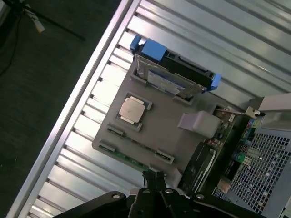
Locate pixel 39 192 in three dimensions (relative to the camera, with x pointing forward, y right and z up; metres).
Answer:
(0.371, -0.223, -0.171)

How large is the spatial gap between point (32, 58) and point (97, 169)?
121.5 centimetres

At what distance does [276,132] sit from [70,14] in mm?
1425

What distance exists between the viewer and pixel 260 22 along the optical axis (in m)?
0.382

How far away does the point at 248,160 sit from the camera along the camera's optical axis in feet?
0.987

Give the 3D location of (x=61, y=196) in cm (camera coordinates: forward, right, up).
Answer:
(37.1, -17.5, -17.8)

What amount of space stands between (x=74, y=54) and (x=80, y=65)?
0.089 meters

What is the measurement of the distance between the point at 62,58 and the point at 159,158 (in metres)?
1.174

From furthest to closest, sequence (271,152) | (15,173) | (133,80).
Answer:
(15,173)
(133,80)
(271,152)

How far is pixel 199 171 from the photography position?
0.965 ft

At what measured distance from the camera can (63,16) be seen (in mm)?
1258

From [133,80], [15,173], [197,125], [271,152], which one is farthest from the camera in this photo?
[15,173]

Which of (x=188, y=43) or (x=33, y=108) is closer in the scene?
(x=188, y=43)

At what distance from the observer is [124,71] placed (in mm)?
381

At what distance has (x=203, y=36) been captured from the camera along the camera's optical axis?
0.383 meters

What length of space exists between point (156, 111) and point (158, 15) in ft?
0.682

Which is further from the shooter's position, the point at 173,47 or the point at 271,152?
the point at 173,47

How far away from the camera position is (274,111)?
0.920 feet

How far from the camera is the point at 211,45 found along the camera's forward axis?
15.04 inches

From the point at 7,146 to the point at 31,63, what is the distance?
602 millimetres

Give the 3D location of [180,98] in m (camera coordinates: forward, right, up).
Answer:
(0.333, 0.066, 0.024)

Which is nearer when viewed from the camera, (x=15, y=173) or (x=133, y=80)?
(x=133, y=80)

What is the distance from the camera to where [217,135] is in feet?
0.995
